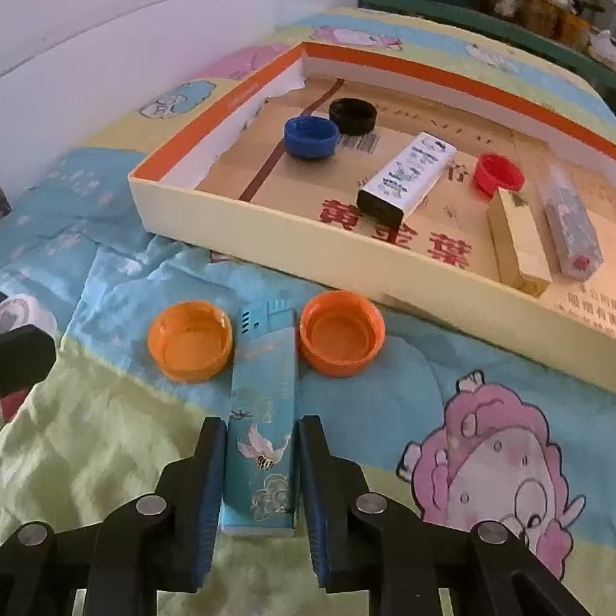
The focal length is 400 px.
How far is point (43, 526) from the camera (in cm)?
6.6
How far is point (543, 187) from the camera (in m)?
0.196
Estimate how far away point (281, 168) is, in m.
0.205
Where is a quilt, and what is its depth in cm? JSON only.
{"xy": [496, 432], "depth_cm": 12.2}
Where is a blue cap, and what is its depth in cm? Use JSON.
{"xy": [309, 137], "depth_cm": 20.9}
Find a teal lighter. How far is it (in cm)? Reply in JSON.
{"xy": [262, 432], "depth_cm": 11.7}
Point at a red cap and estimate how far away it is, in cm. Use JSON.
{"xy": [500, 174], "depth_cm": 19.0}
